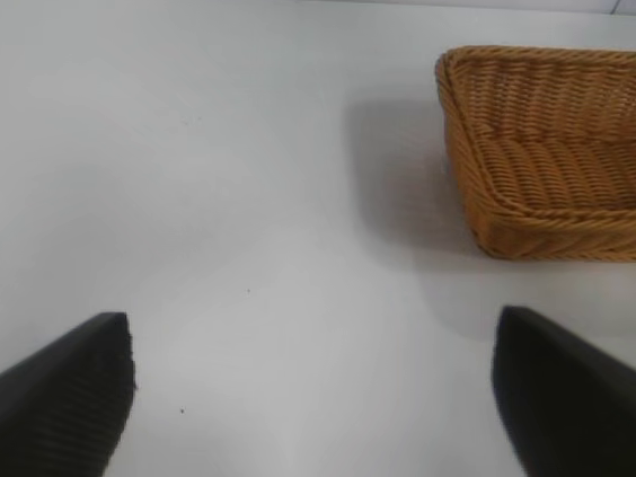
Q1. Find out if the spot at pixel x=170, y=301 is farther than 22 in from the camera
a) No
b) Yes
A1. a

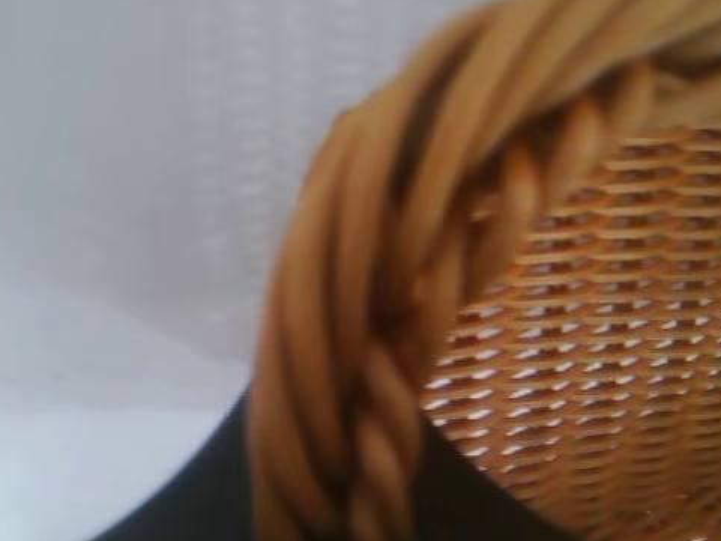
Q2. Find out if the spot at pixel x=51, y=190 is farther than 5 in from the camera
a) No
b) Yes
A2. b

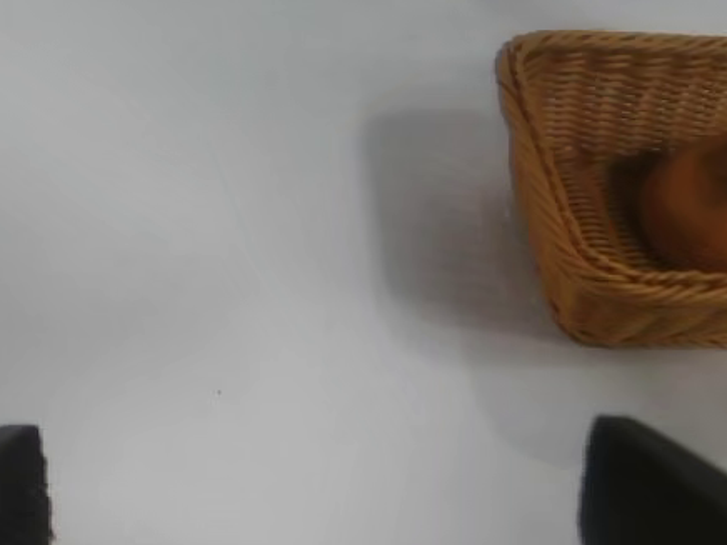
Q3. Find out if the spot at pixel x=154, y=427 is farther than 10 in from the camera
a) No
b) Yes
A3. b

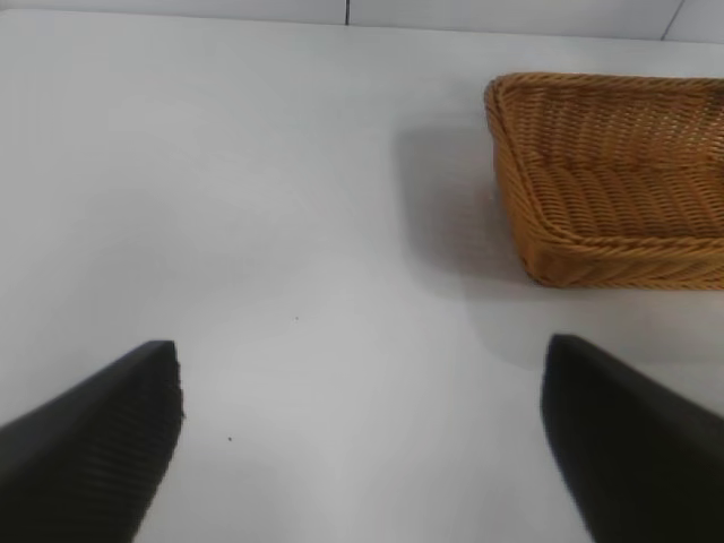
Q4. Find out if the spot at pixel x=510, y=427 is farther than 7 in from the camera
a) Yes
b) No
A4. a

